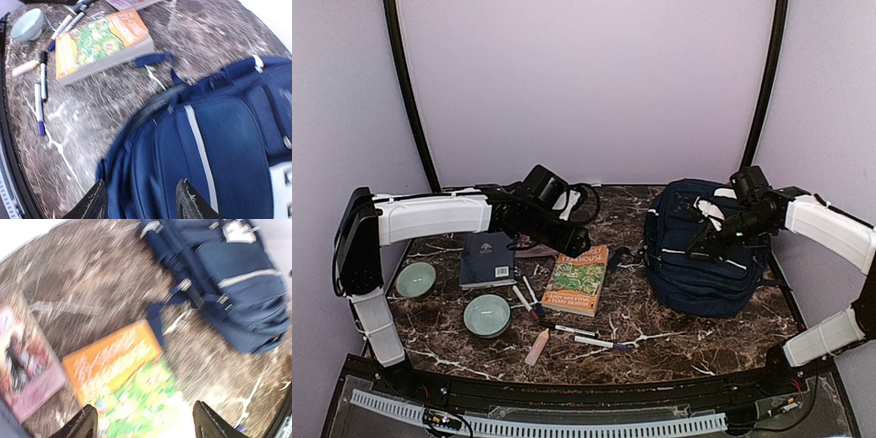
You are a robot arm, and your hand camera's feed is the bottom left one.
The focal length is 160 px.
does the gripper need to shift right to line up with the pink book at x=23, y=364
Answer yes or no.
no
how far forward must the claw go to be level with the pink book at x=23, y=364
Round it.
9 centimetres
